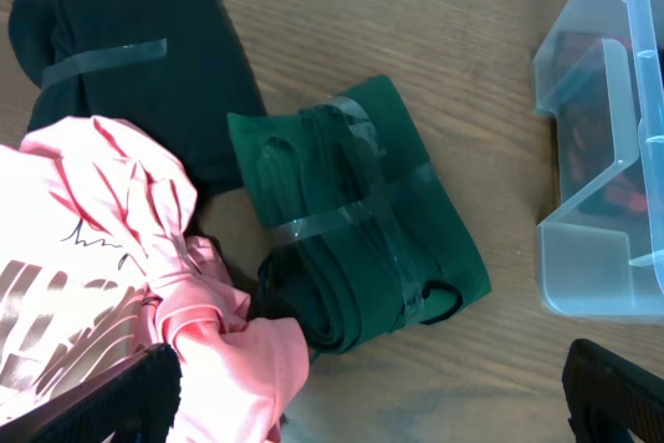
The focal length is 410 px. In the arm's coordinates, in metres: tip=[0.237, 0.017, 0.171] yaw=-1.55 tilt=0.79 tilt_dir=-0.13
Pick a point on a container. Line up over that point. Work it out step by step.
Container: pixel (632, 268)
Where the gripper would land: (321, 357)
Offset right in the picture ≈ 0.150 m
Offset up in the picture ≈ 0.044 m
Picture right, in the arm's axes = (cos(yaw), sin(yaw)) = (cos(-1.55), sin(-1.55)) = (0.021, -1.000)
Picture up, in the arm's axes = (-sin(yaw), cos(yaw)) = (1.000, 0.021)
Move = offset right × picture right + offset up × picture up = 0.150 × (0.021, -1.000) + 0.044 × (1.000, 0.021) = (0.047, -0.149) m
Target = tip + move = (0.237, 0.017) + (0.047, -0.149) = (0.284, -0.132) m
Length of the move = √(0.047² + (-0.149)²) = 0.156 m
Already lined up (within 0.02 m)? 0.156 ≥ 0.02, so no
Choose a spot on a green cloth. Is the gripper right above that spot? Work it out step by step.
Green cloth: pixel (308, 169)
Where the gripper would land: (321, 357)
Offset right in the picture ≈ -0.013 m
Offset up in the picture ≈ 0.107 m
Picture right, in the arm's axes = (cos(yaw), sin(yaw)) = (cos(-1.55), sin(-1.55)) = (0.021, -1.000)
Picture up, in the arm's axes = (-sin(yaw), cos(yaw)) = (1.000, 0.021)
Move = offset right × picture right + offset up × picture up = -0.013 × (0.021, -1.000) + 0.107 × (1.000, 0.021) = (0.107, 0.015) m
Target = tip + move = (0.237, 0.017) + (0.107, 0.015) = (0.344, 0.032) m
Length of the move = √(0.107² + 0.015²) = 0.108 m
Lined up (within 0.02 m)? 0.108 ≥ 0.02, so no
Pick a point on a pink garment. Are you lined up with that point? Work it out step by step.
Pink garment: pixel (91, 285)
Where the gripper would land: (321, 357)
Offset right in the picture ≈ -0.128 m
Offset up in the picture ≈ 0.036 m
Picture right, in the arm's axes = (cos(yaw), sin(yaw)) = (cos(-1.55), sin(-1.55)) = (0.021, -1.000)
Picture up, in the arm's axes = (-sin(yaw), cos(yaw)) = (1.000, 0.021)
Move = offset right × picture right + offset up × picture up = -0.128 × (0.021, -1.000) + 0.036 × (1.000, 0.021) = (0.033, 0.129) m
Target = tip + move = (0.237, 0.017) + (0.033, 0.129) = (0.270, 0.146) m
Length of the move = √(0.033² + 0.129²) = 0.133 m
Lined up (within 0.02 m)? 0.133 ≥ 0.02, so no
